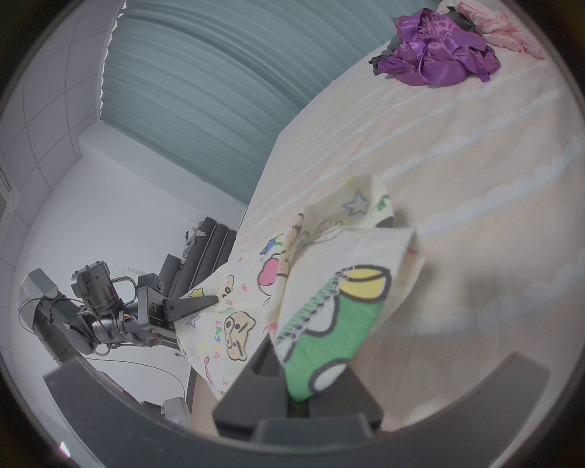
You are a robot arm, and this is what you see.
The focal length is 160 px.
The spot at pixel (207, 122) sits 130.8 cm from the camera.
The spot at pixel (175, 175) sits 169.3 cm from the camera.
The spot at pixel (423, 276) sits 9.2 cm from the camera.
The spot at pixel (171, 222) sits 179.7 cm from the camera.
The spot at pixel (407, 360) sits 7.2 cm from the camera.
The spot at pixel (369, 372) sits 8.6 cm from the camera.
